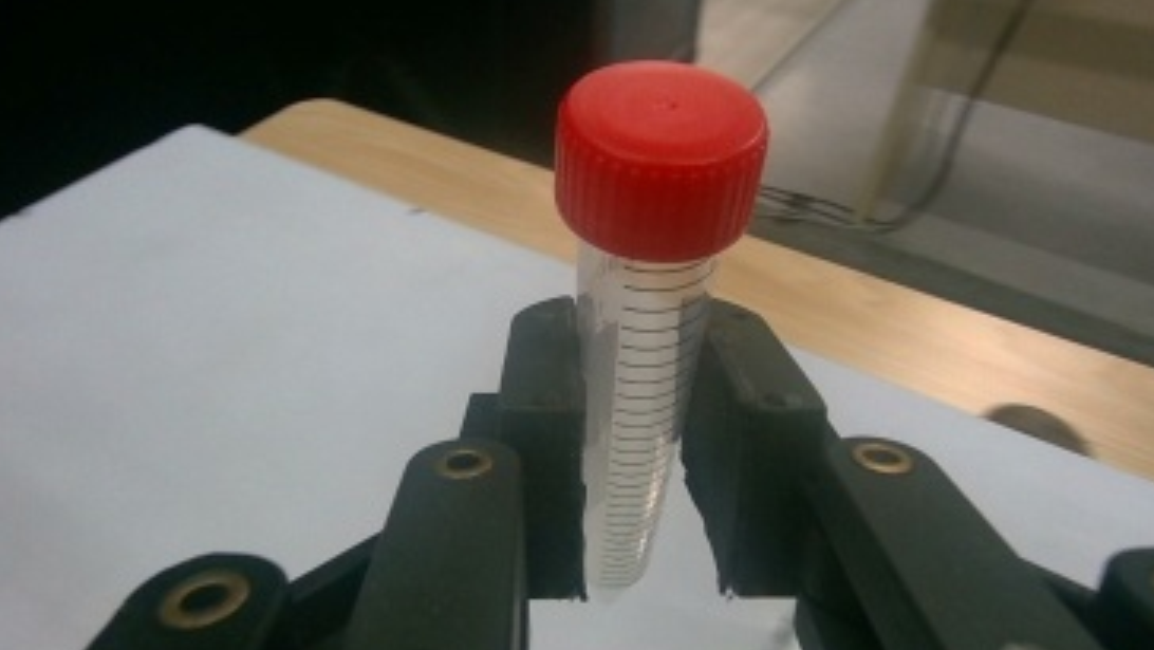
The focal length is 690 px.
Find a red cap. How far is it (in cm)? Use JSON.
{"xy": [661, 125], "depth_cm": 5.9}
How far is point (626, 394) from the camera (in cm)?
8.2
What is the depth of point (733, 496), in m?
0.08
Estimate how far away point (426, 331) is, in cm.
34.4
